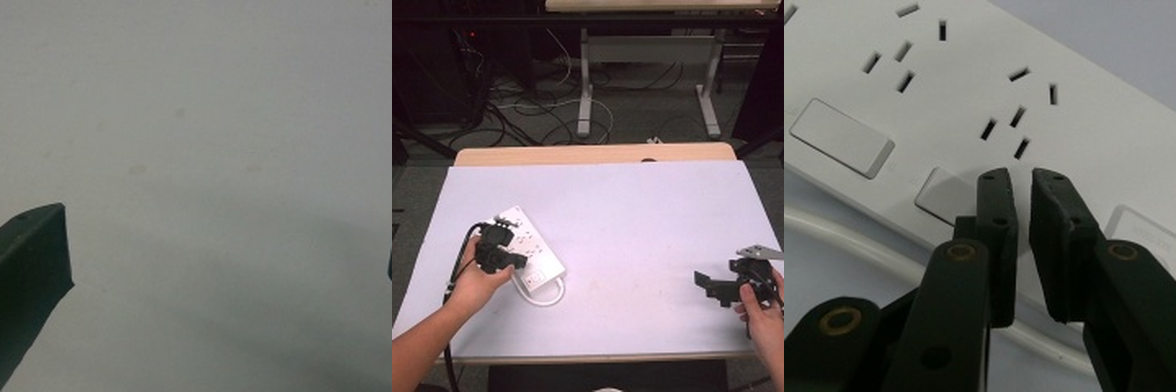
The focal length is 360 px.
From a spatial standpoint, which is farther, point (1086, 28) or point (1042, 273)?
point (1086, 28)

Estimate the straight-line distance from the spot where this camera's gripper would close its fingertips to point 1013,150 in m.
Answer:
0.02

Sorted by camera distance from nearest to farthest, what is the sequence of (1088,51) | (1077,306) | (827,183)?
(1077,306), (827,183), (1088,51)

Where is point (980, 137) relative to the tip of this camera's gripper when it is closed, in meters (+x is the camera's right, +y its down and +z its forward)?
(-0.015, -0.021, 0.007)

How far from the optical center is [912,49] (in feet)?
0.40

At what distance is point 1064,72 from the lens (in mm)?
124

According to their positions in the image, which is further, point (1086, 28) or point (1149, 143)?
point (1086, 28)

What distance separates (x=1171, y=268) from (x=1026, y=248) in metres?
0.05

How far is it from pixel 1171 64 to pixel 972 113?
0.10 m

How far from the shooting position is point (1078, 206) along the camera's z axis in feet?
0.26

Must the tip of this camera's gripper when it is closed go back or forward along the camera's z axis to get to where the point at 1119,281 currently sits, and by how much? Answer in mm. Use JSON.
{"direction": "back", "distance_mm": 47}

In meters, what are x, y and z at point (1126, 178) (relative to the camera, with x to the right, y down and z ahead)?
(0.050, -0.006, 0.119)

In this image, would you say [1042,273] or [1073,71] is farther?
[1073,71]

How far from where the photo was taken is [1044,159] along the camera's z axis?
11.8cm

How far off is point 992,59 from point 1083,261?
8.0 cm

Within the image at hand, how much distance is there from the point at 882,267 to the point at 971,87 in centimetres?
6.6

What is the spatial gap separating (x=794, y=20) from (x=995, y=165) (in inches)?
3.20

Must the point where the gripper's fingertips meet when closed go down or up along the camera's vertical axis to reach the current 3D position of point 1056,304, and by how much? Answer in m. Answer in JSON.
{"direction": "down", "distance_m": 0.023}

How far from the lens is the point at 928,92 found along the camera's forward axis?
0.388ft

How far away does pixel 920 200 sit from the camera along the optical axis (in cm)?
11.1

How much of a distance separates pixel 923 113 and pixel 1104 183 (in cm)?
6.5

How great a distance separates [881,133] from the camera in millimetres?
112

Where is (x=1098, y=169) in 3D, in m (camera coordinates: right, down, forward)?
(0.040, -0.009, 0.119)

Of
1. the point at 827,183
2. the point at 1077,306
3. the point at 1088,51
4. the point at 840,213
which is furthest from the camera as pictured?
the point at 1088,51

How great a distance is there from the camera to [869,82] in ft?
0.38

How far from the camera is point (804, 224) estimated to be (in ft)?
0.36

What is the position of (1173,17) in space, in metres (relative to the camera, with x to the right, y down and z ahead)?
(0.091, -0.084, 0.162)
